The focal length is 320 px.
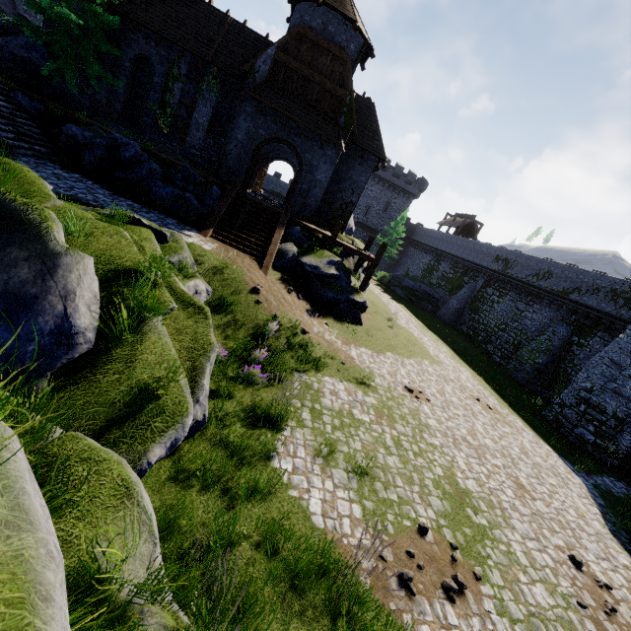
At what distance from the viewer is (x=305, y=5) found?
1958cm

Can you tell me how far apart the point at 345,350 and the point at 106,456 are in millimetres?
11549

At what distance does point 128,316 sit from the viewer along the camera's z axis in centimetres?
559

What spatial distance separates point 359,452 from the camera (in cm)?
849

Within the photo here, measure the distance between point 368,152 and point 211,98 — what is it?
35.0ft

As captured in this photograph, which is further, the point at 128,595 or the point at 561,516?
the point at 561,516

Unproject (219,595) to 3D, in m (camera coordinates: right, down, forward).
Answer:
(-1.26, 3.66, 4.12)

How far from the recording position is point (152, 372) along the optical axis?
5398mm

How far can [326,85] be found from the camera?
17703mm

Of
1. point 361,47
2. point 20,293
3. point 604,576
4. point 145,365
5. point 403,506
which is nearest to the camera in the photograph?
point 20,293

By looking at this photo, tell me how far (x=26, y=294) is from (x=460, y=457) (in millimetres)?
11963

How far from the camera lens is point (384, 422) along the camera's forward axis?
34.3ft

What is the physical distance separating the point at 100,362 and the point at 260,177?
2757 cm

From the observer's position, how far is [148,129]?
20.3 metres

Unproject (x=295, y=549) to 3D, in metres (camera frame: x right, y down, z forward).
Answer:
(-0.34, 3.95, 5.32)

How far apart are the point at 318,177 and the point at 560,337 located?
74.5 feet

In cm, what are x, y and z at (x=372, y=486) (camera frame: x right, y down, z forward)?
(136, 409, 755)

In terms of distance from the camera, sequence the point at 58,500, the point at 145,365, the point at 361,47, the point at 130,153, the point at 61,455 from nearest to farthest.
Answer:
the point at 58,500 → the point at 61,455 → the point at 145,365 → the point at 130,153 → the point at 361,47

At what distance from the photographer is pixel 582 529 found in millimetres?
9922

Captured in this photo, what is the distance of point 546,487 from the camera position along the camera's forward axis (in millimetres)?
11398

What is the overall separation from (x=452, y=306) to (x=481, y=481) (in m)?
31.4

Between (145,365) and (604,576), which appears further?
(604,576)

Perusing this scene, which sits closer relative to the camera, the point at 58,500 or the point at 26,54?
the point at 58,500
